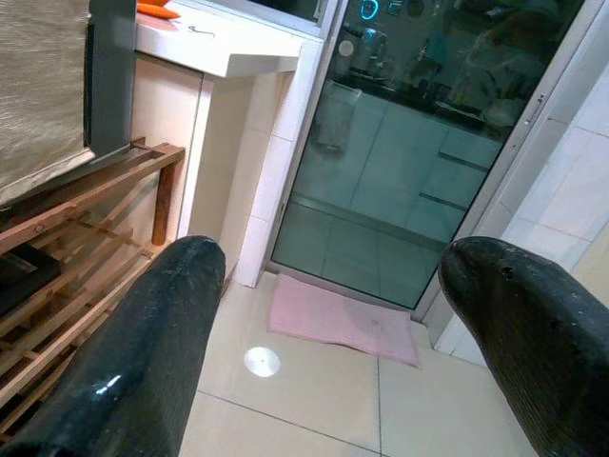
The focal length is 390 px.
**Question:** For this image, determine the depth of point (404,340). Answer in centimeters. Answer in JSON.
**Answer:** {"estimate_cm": 132.7}

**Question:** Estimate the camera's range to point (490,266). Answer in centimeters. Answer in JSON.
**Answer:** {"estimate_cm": 8.3}

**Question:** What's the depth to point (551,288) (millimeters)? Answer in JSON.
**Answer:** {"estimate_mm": 69}

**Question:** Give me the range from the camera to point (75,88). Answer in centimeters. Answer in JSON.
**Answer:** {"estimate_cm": 37.4}

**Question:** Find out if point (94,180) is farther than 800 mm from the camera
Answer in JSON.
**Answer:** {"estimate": false}

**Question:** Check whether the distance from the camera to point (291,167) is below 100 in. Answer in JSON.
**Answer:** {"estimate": true}

